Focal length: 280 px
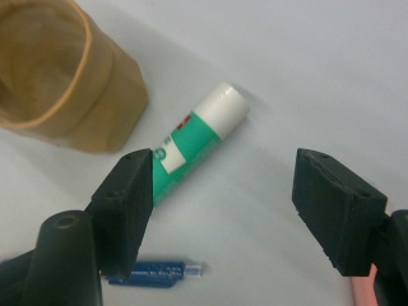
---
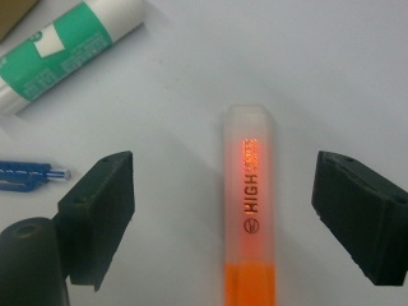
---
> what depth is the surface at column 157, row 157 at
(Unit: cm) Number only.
15.3
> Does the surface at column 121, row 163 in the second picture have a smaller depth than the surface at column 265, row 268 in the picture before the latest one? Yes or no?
Yes
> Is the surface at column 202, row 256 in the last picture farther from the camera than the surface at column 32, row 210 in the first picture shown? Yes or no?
No
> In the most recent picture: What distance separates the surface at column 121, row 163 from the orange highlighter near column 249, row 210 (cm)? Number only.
7.1
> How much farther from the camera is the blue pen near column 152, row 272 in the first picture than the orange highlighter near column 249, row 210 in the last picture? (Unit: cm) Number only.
2.7
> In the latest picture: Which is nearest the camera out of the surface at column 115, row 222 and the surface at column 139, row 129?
surface at column 115, row 222
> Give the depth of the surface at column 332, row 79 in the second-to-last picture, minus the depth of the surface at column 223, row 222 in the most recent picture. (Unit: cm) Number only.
2.4
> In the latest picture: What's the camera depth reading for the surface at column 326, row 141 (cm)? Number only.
15.6
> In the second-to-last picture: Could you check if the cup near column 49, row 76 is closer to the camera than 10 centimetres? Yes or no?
No
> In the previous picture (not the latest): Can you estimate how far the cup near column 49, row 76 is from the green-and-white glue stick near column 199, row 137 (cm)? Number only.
11.7
